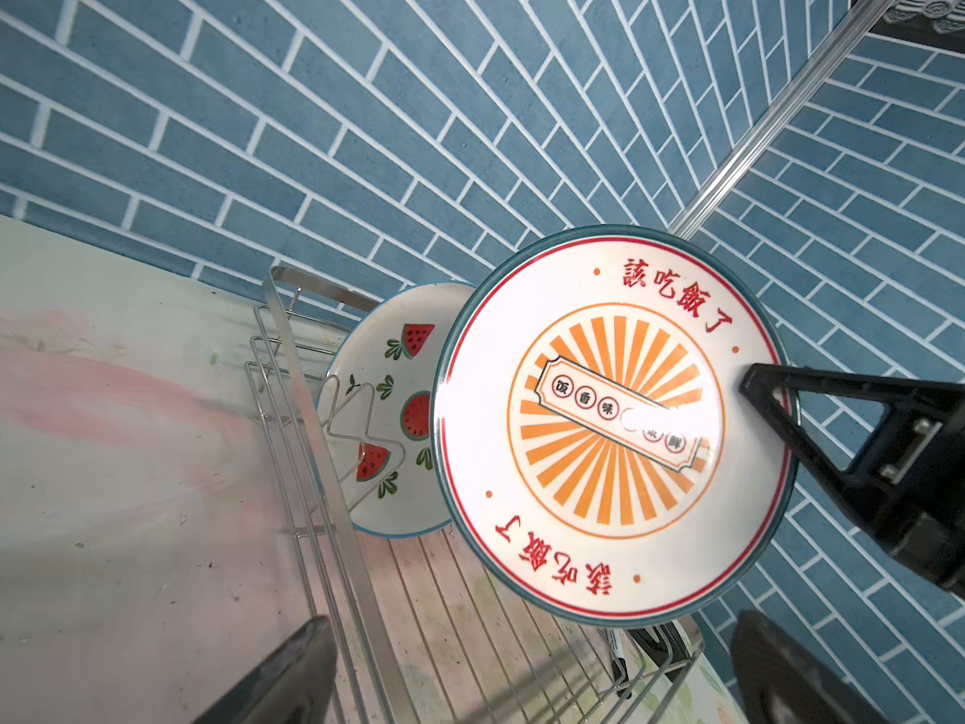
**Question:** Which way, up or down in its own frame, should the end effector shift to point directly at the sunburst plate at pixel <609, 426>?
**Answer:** down

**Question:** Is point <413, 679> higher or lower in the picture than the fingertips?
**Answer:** lower

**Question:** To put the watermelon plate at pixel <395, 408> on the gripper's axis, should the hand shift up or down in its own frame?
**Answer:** down

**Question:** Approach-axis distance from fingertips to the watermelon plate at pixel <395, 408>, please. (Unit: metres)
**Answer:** 0.249

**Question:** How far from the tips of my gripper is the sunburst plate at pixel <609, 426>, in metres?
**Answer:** 0.129

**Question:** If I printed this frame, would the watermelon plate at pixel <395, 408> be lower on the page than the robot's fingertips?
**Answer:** no

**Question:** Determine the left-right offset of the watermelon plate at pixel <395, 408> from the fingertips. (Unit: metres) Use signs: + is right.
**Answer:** -0.115

